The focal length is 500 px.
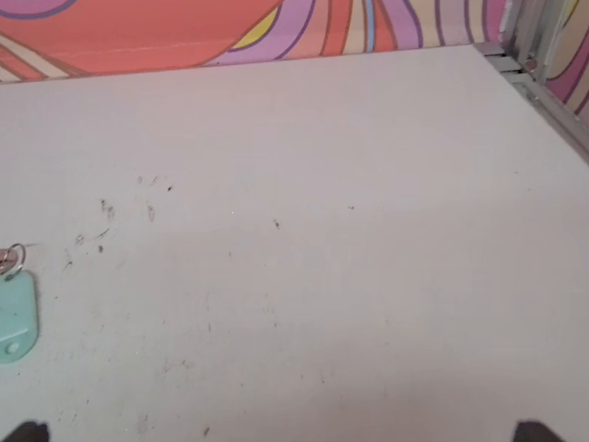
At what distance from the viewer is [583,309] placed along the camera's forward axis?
249 millimetres

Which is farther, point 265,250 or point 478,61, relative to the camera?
point 478,61

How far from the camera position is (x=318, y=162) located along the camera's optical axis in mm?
324

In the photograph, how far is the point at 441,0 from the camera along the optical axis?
1.455ft

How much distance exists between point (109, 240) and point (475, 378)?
0.20m

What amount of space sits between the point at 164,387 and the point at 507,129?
0.27 meters

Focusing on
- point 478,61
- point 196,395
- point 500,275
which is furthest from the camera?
point 478,61

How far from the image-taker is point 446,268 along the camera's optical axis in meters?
0.27

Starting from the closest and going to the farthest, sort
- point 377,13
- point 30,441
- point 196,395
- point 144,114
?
point 30,441, point 196,395, point 144,114, point 377,13

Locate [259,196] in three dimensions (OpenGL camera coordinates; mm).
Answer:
(-22, 15, -301)

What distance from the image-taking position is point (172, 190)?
30.4cm

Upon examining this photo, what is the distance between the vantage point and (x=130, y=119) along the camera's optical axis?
355 millimetres

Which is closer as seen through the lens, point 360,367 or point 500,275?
point 360,367

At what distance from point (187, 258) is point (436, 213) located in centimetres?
14.4

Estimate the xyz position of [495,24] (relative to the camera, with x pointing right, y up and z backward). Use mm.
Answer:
(193, 179, -469)

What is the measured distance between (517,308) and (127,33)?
1.188 ft

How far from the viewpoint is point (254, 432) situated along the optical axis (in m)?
0.21

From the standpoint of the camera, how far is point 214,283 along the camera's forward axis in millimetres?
255

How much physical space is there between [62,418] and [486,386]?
0.582 ft

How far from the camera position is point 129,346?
23.0 centimetres

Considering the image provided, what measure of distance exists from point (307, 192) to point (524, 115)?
6.97 inches

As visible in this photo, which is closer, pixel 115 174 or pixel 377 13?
pixel 115 174

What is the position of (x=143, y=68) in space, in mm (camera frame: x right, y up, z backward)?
(-141, 132, -439)
